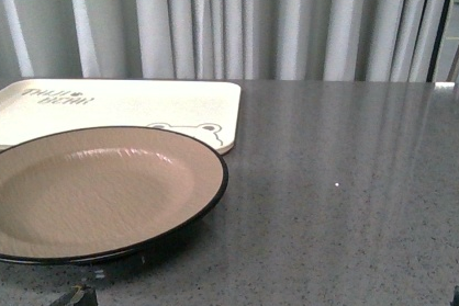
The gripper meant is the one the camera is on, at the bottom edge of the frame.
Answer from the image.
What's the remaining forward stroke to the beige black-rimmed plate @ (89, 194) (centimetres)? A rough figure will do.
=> 26
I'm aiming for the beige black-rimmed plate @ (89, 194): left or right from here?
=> left
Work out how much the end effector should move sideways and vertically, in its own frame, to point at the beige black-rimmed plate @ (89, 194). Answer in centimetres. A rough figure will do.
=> 13 left, then 12 down
